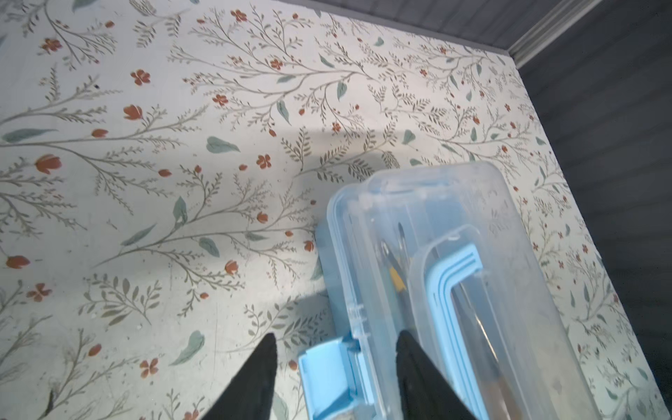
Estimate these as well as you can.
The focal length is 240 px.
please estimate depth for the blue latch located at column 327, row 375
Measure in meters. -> Roughly 0.184 m.
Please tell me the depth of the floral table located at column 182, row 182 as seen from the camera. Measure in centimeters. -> That's 22.7 cm.
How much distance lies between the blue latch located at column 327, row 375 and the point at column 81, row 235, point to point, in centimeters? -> I'd say 22.3 cm.
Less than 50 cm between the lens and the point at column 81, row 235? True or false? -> True
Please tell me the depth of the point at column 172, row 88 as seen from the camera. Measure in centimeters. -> Around 24.8 cm.
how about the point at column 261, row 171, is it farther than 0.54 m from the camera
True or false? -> False
